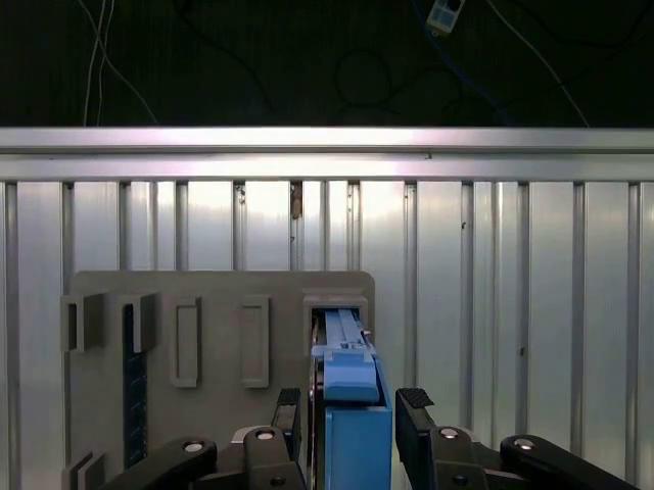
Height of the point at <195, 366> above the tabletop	1.6 centimetres
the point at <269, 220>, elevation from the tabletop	0.0 centimetres
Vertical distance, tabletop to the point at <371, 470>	16.5 centimetres
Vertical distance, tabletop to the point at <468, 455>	17.9 centimetres
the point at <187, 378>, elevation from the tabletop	1.8 centimetres
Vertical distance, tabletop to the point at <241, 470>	17.5 centimetres
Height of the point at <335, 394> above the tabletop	16.5 centimetres
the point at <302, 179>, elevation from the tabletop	0.0 centimetres
